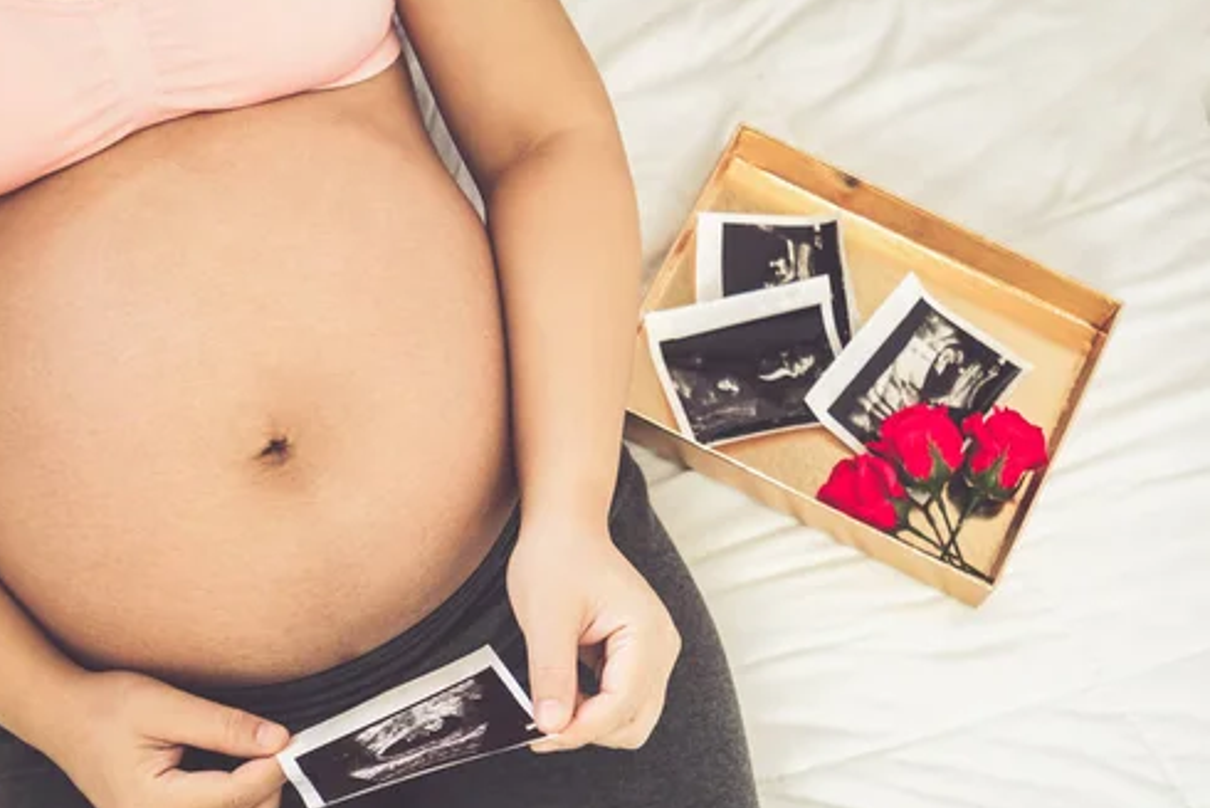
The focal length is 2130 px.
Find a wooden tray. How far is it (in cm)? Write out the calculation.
Pixel: (875, 270)
Edges: (677, 240), (1063, 433)
Span in pixels = √((1063 − 677)² + (433 − 240)²) = 432 px
True span ≈ 24.0 cm
Distance = focal length × true span / span in pixels = 2130 × 24.0 / 432 = 118.3 cm
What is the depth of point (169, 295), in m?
0.877
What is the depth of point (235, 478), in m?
0.874
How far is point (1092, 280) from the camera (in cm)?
118.7
